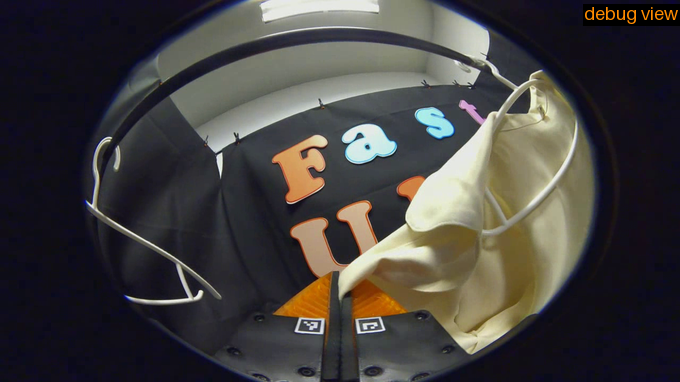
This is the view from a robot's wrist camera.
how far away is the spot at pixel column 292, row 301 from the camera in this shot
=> 84 millimetres
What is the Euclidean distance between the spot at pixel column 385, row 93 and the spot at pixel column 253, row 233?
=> 1147 millimetres
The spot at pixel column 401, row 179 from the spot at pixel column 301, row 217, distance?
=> 435 millimetres
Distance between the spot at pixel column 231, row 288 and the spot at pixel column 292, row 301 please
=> 648 millimetres
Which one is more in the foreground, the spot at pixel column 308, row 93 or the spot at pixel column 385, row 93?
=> the spot at pixel column 385, row 93
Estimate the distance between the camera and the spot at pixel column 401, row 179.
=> 626 millimetres
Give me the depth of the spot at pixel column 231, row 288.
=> 459 millimetres
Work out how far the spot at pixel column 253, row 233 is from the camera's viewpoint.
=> 669 millimetres
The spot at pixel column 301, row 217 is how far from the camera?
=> 667 millimetres
